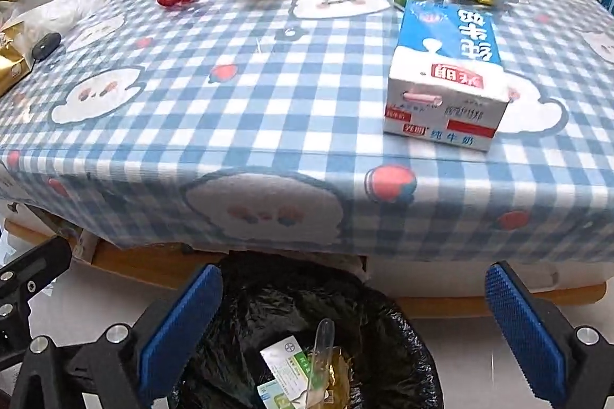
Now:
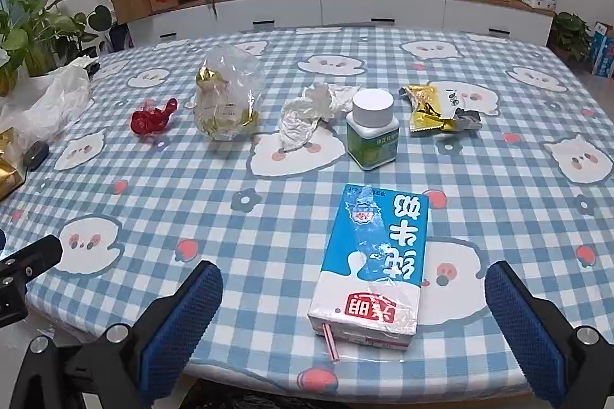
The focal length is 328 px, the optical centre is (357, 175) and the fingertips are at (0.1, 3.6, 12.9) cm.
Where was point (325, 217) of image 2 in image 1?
[379, 44]
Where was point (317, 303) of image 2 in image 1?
[398, 69]
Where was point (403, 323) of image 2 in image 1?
[494, 91]
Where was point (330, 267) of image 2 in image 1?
[406, 45]
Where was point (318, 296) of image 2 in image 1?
[398, 65]
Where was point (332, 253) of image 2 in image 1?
[405, 38]
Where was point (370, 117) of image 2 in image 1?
out of view
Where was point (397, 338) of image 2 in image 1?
[489, 113]
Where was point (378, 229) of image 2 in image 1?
[448, 26]
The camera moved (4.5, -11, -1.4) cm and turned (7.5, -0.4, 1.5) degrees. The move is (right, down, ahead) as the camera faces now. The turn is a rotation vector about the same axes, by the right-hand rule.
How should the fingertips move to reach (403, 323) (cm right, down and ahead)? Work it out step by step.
In image 1: (494, 91)
Lens distortion: too large to triangulate
Estimated depth ≈ 17.4 cm
Right of the camera ≈ 2.7 cm
Down from the camera ≈ 8.6 cm
From the fingertips = (right, down, depth) - fingertips = (2.7, 8.6, 17.4) - (0.1, 3.6, 12.9) = (2.6, 5.0, 4.5) cm
If I closed now, would that point be between the fingertips? no
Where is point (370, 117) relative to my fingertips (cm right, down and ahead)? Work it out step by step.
In image 1: out of view, so can't triangulate
Estimated depth ≈ 28.1 cm
Right of the camera = (x - centre x) × depth / focal length = (370 - 357) × 28.1 / 328 = 1.1 cm
Down from the camera = (y - centre y) × depth / focal length = (117 - 175) × 28.1 / 328 = -5.0 cm
From the fingertips = (right, down, depth) - fingertips = (1.1, -5.0, 28.1) - (0.1, 3.6, 12.9) = (1.0, -8.6, 15.2) cm
If I closed now, would that point be between the fingertips? no
